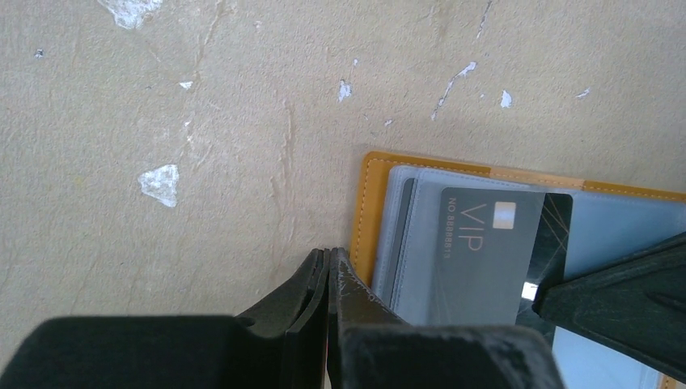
**is the surface at <664, 315> more distant from the lens than the surface at <119, 163>
Answer yes or no.**
no

**What's the camera depth reading for the holder at <367, 203> in cm?**
The camera is 15 cm from the holder at <367, 203>.

**What distance separates the surface at <544, 79> from the camera in cm?**
It's 15 cm away.

**Would you say the black credit card at <557, 231> sits under 7 cm away from the camera? Answer yes or no.**
no

**Looking at this photo, what's the depth of the surface at <467, 117> in cm?**
That's 15 cm.

**What's the z-distance of the surface at <538, 16> from the camera in cm?**
The camera is 15 cm from the surface at <538, 16>.

**Tell me how far into the scene the surface at <627, 181> sits, measured from the camera. Answer in cm.**
Somewhere near 16 cm.

**Could you estimate how far the surface at <417, 124> is from the camera in cm?**
The camera is 15 cm from the surface at <417, 124>.

